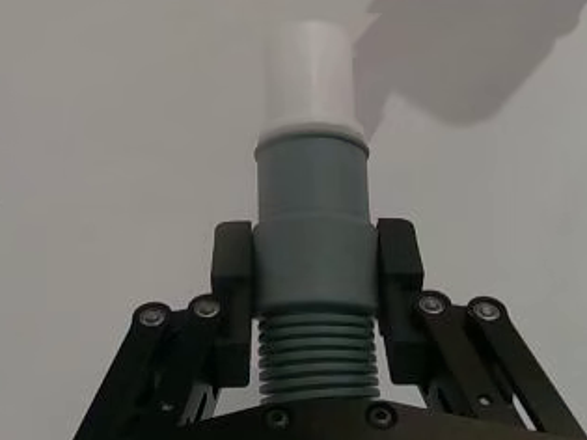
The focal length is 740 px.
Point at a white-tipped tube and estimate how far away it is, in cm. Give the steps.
Pixel: (308, 68)
Edges: (267, 82), (353, 82)
Apparent size = 353 - 267 = 86 px
Real size ≈ 1.9 cm
Depth = focal length × real size / apparent size = 740 × 1.9 / 86 = 16.3 cm
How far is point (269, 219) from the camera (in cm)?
15.3
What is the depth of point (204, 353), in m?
0.134
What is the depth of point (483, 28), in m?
0.281
